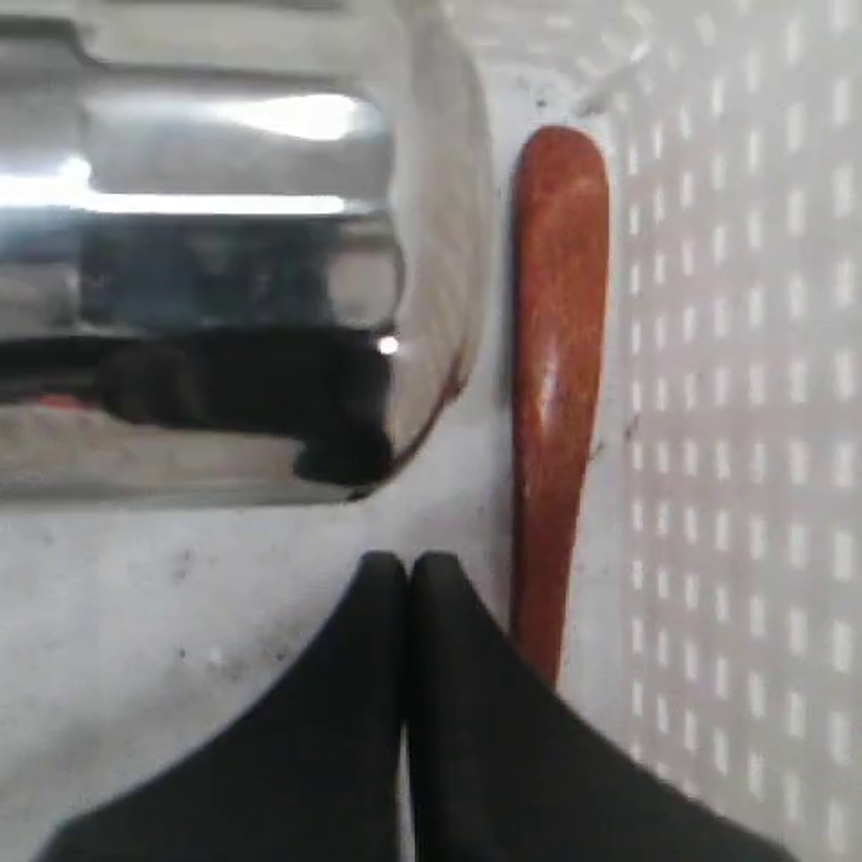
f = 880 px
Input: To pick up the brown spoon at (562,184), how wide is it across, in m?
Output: 0.012 m
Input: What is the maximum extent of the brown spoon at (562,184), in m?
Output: 0.086 m
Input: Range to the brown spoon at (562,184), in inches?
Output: 5.5 in
